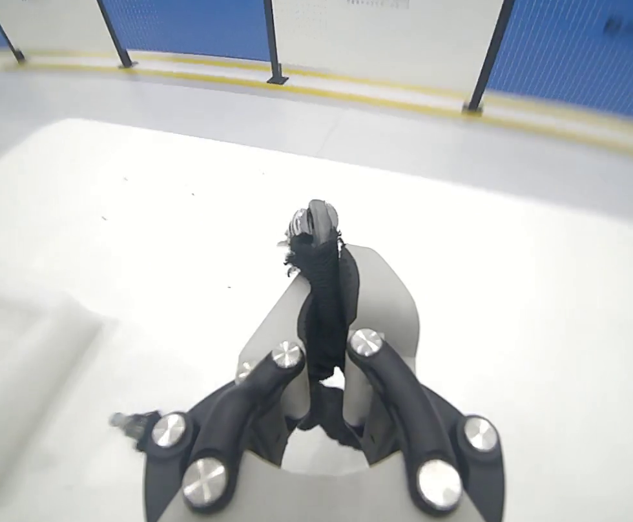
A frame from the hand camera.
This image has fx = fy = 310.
Give the depth of the point at (30,46) relative to the camera.
about 282 centimetres
How far back from the lens is the point at (372,424)?
about 8 centimetres
camera to the point at (79,134) distance pls
about 50 centimetres
i need the depth for the point at (399,127)
about 205 centimetres
What is the distance between the camera and the point at (557,10)?
about 166 centimetres
How much distance lies between the point at (372,424) and the point at (291,181), point to point?
about 36 centimetres
Find the depth of the point at (291,181).
about 41 centimetres
